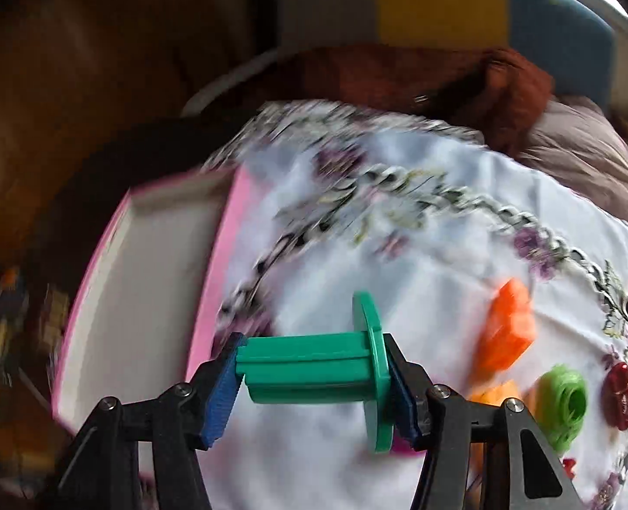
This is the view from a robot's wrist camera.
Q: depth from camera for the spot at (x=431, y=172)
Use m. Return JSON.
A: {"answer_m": 0.258}
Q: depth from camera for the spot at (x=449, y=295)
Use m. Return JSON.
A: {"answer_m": 0.186}
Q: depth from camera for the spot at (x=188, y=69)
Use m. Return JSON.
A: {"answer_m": 0.912}
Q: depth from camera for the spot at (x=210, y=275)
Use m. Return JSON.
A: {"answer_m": 0.196}
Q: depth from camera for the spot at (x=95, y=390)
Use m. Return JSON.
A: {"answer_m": 0.179}
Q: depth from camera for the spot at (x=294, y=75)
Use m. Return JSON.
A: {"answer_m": 0.592}
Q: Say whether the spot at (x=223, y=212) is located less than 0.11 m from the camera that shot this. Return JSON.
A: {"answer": false}
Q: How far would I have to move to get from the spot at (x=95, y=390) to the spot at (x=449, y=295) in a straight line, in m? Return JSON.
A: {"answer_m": 0.348}
